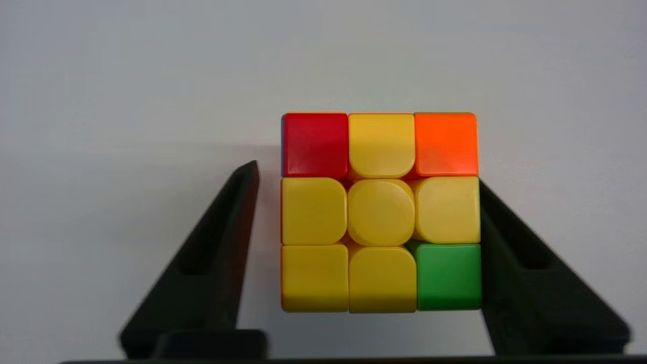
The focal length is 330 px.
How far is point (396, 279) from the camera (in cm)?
9.2
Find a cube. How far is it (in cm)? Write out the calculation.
Position in the image: (315, 132)
Edge pixels: (282, 146), (348, 146)
Apparent span = 348 - 282 = 66 px
Actual span: about 1.9 cm
Depth = focal length * actual span / apparent span = 330 * 1.9 / 66 = 9.5 cm
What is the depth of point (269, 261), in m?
0.15
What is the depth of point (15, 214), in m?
0.15
